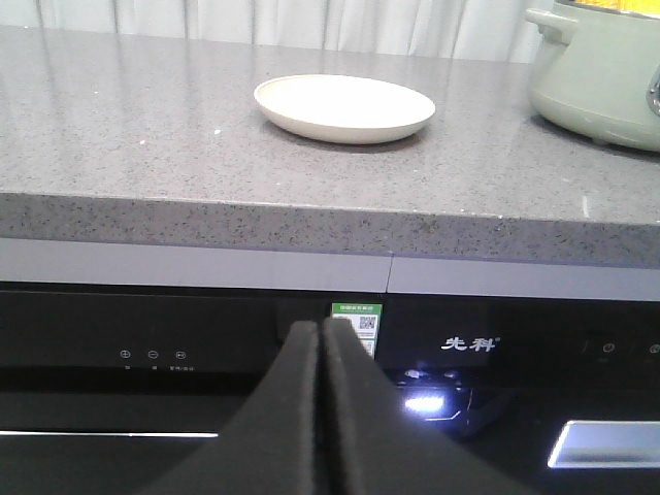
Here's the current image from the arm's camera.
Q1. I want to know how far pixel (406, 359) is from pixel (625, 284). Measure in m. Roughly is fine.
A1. About 0.19 m

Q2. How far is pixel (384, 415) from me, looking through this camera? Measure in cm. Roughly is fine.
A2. About 8 cm

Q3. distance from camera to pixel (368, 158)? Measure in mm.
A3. About 474 mm

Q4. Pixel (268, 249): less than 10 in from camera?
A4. No

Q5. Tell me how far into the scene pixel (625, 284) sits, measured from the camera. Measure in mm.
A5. About 425 mm

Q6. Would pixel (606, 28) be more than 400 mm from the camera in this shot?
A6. Yes

